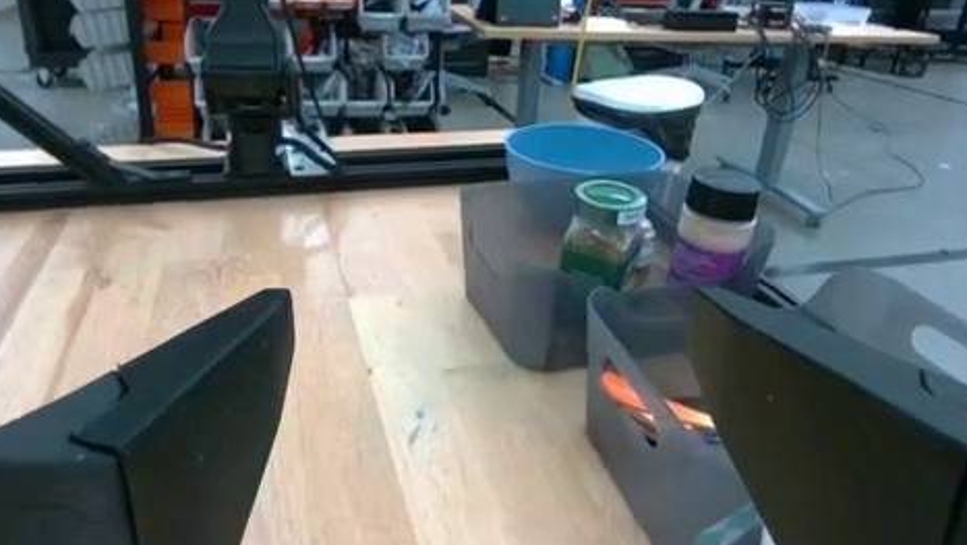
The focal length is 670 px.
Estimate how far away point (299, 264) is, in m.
0.558
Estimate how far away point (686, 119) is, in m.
2.160
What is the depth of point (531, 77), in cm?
272.2
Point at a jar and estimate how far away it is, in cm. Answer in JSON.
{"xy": [719, 212], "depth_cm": 43.5}
